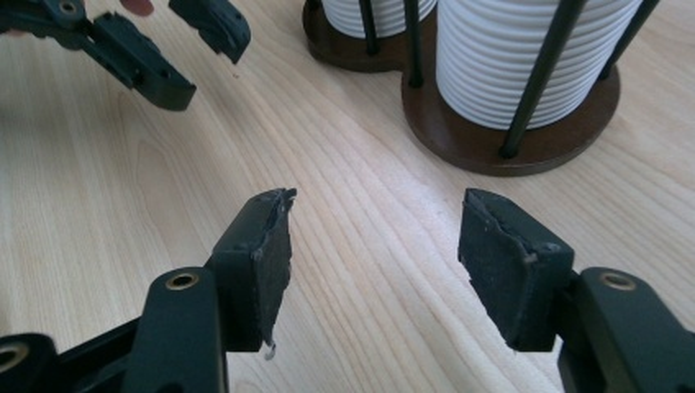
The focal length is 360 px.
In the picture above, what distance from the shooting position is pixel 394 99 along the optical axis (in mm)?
212

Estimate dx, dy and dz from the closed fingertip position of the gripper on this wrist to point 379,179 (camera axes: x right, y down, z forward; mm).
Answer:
(9, -16, 80)

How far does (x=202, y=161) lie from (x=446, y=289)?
0.163 metres

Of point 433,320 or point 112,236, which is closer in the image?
point 433,320

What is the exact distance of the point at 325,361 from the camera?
16.0 cm

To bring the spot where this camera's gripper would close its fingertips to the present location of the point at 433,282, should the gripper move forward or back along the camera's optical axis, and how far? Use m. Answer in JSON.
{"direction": "forward", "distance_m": 0.052}

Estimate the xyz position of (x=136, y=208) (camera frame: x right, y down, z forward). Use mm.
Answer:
(-130, 8, 220)

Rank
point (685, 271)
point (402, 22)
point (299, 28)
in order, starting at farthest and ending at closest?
point (299, 28) → point (402, 22) → point (685, 271)

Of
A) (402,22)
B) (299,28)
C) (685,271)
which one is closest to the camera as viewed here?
(685,271)

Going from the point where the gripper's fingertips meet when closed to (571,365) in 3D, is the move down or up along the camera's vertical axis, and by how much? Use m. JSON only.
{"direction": "down", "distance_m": 0.025}

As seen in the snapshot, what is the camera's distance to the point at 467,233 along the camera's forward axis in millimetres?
96

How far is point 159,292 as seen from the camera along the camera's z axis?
6.4cm

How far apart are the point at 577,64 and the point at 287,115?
15.4 centimetres

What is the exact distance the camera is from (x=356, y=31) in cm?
21.8

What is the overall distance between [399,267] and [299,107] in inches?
4.72

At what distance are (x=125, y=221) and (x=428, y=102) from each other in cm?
19.4

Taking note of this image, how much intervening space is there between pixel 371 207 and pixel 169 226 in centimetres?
12.0

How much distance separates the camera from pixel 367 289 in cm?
16.9

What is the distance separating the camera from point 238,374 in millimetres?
166

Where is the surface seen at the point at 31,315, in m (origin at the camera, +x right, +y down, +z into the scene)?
(-0.182, 0.069, 0.205)

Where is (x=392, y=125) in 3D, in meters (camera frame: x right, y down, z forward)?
(0.026, -0.041, 0.205)

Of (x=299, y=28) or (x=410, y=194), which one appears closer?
(x=410, y=194)

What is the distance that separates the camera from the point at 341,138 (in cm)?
20.9

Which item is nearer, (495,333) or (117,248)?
(495,333)

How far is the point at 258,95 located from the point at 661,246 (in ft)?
0.753

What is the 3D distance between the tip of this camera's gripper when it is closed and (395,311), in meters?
0.069

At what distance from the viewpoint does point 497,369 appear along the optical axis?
14.4cm
